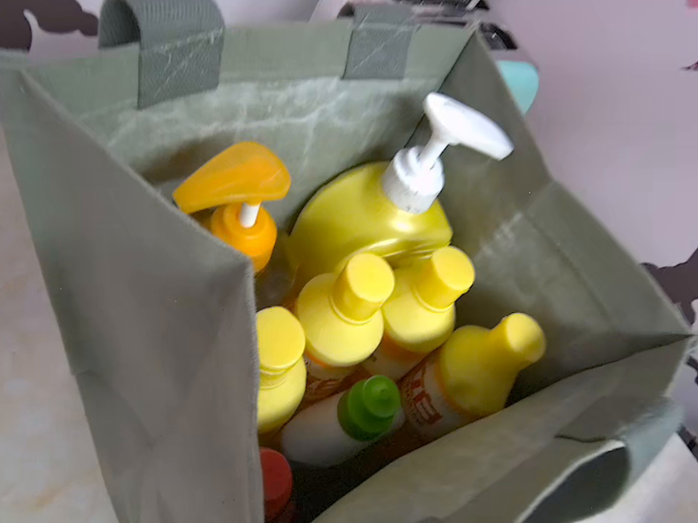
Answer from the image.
> The green cap at <368, 405> — how wide is it in reality?
roughly 4.0 cm
> Tell me the distance from the camera to the green cap at <368, 405>.
It's 27.0 cm away.
